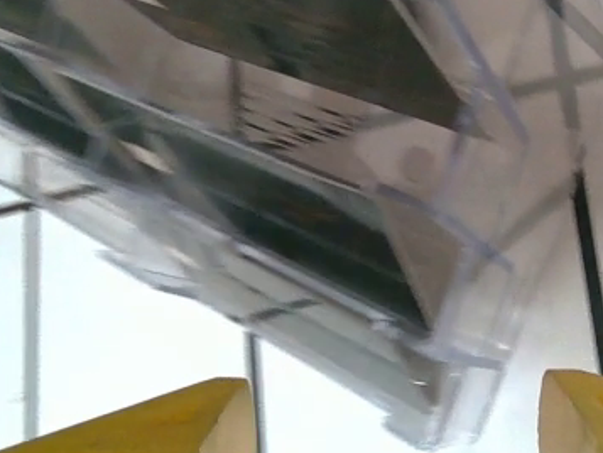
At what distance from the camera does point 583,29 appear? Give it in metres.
0.15 metres

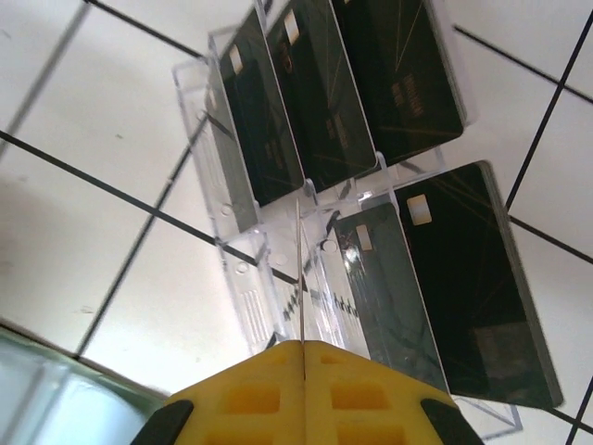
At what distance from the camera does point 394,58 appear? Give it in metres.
0.13 metres

